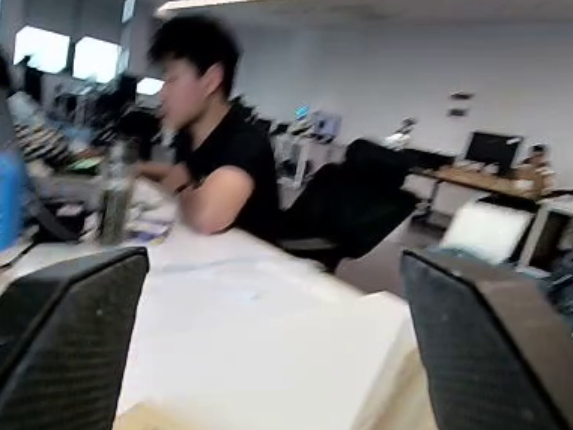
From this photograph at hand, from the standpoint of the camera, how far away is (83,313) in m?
0.069

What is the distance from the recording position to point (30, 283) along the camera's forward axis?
0.228 feet

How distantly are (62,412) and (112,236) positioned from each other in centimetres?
78.8

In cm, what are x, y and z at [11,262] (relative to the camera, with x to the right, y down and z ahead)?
(-39.6, 6.8, 63.9)

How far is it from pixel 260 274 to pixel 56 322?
0.743 meters

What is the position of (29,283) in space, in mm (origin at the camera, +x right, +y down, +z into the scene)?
(-40, 11, 70)

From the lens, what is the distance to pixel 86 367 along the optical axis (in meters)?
0.070

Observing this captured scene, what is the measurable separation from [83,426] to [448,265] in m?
0.066

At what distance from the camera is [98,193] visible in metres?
0.801

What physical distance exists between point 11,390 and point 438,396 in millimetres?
66

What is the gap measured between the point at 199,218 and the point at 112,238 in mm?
227

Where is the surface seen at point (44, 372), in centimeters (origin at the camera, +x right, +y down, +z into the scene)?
(-3.2, 2.1, 5.9)

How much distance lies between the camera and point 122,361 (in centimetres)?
8.5

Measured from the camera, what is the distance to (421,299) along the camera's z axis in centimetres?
8.7

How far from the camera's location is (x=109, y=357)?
7.9 cm

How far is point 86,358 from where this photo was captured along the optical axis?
7.0cm

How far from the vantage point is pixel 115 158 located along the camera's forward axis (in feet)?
2.555
